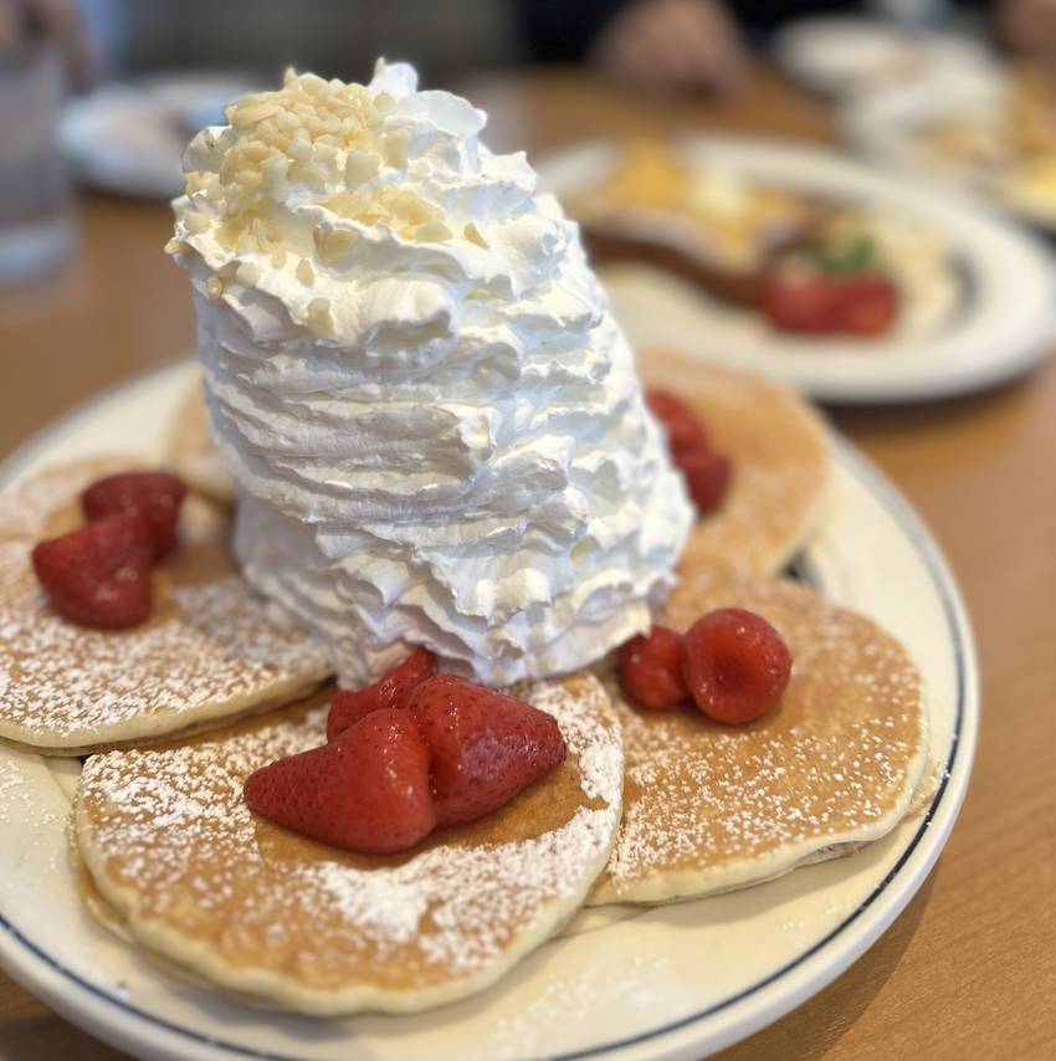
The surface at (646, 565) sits 42.8 cm from the camera.
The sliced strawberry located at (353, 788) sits 36.0 cm from the camera.
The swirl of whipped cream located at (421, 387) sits 37.9 cm from the camera.
